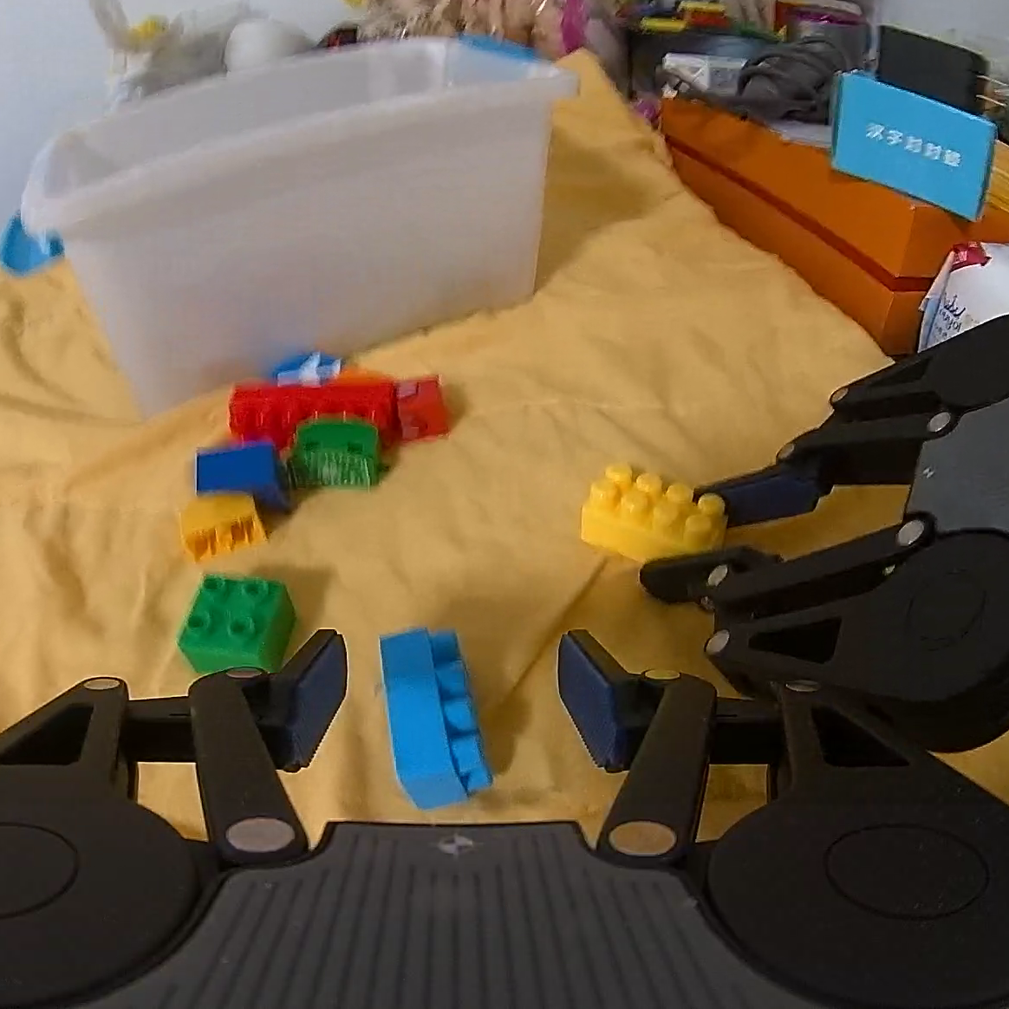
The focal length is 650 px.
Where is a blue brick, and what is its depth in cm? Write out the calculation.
Location: (432, 715)
Opposite edges: (388, 728), (474, 708)
Size in pixels = √((474 − 388)² + (728 − 708)²) = 88 px
Physical size ≈ 2.3 cm
Depth = focal length × physical size / size in pixels = 650 × 2.3 / 88 = 17.0 cm
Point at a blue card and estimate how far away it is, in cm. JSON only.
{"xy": [913, 143], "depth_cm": 23.7}
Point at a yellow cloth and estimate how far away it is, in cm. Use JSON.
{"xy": [623, 367], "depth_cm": 29.2}
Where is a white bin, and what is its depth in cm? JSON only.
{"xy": [311, 229], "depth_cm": 26.1}
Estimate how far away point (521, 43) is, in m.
0.513
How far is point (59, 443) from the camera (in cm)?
27.9
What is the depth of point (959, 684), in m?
0.079
